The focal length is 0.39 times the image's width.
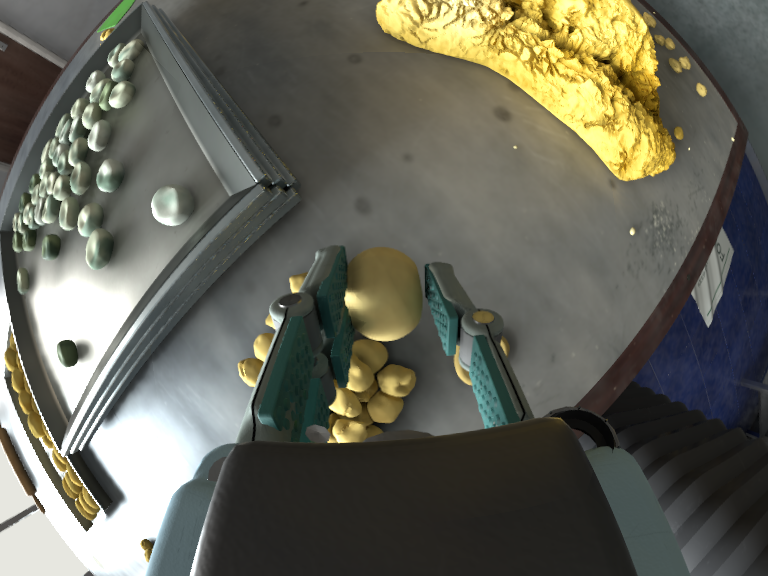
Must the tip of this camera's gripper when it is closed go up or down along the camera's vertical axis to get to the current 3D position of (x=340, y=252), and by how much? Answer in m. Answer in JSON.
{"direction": "up", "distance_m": 0.022}

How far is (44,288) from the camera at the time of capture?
0.25 meters

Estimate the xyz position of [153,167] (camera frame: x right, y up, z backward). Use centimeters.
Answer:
(-23.9, 12.5, -22.9)

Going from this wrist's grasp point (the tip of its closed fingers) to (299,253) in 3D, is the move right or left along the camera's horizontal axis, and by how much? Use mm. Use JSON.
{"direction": "left", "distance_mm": 76}

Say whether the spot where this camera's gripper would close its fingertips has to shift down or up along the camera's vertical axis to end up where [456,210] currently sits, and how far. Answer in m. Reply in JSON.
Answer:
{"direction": "up", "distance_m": 0.072}

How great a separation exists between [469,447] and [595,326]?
0.29 metres

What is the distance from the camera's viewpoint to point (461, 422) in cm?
24.5

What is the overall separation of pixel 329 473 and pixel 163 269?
11.41 inches

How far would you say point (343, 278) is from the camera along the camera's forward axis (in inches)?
5.05

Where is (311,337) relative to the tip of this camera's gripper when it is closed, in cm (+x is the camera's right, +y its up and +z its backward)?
(-2.6, -1.0, 3.9)

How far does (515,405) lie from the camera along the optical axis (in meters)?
0.07

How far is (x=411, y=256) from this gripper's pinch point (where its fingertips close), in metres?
0.12

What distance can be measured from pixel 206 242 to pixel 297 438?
0.18 metres

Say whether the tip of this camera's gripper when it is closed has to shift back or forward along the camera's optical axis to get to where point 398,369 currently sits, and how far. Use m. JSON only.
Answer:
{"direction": "forward", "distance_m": 0.103}

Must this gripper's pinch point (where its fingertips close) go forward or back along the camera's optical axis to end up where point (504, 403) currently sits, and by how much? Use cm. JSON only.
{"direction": "back", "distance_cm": 6.6}

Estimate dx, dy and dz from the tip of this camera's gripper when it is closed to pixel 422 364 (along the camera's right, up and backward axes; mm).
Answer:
(30, -59, -115)

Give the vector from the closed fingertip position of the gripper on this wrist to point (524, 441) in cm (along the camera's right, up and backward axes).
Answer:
(0.9, -0.6, 11.3)

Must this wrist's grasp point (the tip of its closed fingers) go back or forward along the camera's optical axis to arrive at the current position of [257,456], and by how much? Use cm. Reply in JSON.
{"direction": "back", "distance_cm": 11.2}

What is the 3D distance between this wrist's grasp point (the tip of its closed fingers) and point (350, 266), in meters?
0.03

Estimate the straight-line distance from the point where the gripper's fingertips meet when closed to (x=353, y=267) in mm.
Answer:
23
